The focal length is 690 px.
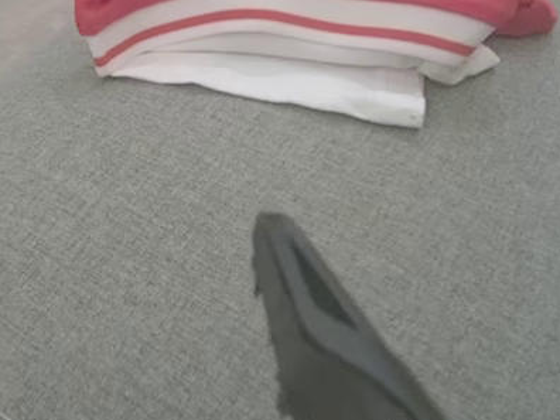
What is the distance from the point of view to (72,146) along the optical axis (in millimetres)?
228

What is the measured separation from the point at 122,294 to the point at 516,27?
203 millimetres

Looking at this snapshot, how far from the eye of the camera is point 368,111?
0.828 ft

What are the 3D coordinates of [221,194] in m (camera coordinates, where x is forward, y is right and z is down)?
(0.223, -0.019, -0.005)

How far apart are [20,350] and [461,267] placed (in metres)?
0.130

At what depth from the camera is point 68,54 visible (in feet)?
0.871

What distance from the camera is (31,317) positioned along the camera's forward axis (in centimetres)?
18.8

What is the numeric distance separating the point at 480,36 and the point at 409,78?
0.086 ft

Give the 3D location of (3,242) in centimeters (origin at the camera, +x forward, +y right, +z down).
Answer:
(20.1, -8.4, 1.0)

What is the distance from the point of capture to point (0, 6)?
0.880 m

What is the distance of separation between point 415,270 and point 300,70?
0.088m

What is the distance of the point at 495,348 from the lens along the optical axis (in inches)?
8.11

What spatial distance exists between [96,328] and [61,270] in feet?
0.072

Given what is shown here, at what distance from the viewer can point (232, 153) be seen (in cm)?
23.5

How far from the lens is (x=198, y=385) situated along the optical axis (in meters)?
0.185

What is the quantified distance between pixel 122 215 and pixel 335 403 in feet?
0.468

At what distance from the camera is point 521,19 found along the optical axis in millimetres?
303

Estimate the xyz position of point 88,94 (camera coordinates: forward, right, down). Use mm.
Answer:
(249, -70, -43)
